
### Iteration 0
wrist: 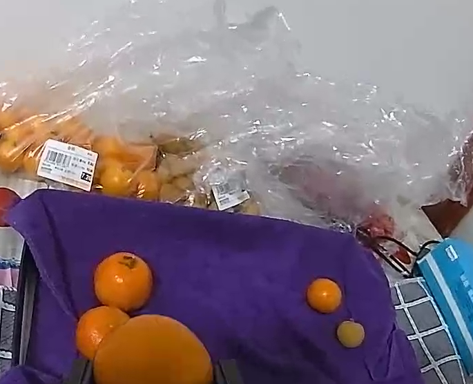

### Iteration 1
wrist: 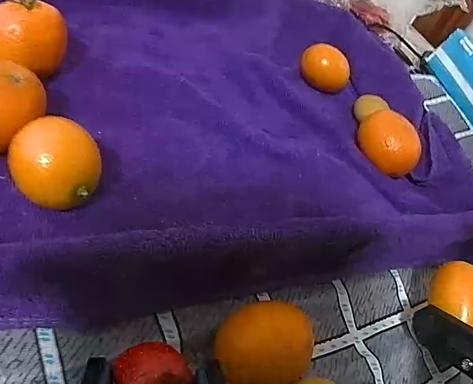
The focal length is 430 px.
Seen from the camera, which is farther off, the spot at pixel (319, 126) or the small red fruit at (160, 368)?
the spot at pixel (319, 126)

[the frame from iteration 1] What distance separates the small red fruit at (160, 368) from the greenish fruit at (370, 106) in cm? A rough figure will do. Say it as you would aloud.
twenty-two centimetres

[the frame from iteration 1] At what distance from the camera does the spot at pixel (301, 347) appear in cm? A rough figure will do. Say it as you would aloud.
fourteen centimetres

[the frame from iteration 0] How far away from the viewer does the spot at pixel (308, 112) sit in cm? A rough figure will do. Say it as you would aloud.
forty centimetres

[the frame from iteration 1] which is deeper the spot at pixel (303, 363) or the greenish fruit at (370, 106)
the greenish fruit at (370, 106)

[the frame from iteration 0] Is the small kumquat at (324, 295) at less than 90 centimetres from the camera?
yes

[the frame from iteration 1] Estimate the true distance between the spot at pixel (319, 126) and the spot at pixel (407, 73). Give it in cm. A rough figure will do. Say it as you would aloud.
eleven centimetres

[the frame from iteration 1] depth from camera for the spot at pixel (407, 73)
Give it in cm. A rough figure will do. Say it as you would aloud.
thirty centimetres

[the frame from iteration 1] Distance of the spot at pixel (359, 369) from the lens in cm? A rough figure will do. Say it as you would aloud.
seventeen centimetres

